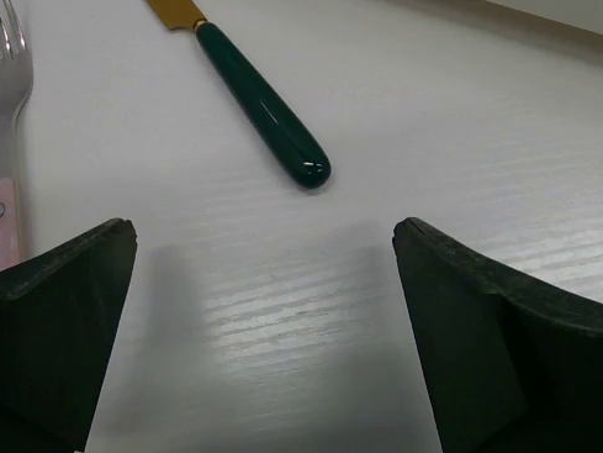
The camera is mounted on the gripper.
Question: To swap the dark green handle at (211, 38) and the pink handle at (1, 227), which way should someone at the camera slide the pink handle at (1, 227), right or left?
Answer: right

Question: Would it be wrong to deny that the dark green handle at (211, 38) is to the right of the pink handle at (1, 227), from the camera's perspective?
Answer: yes

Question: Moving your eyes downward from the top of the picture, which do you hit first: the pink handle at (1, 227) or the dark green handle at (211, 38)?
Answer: the dark green handle

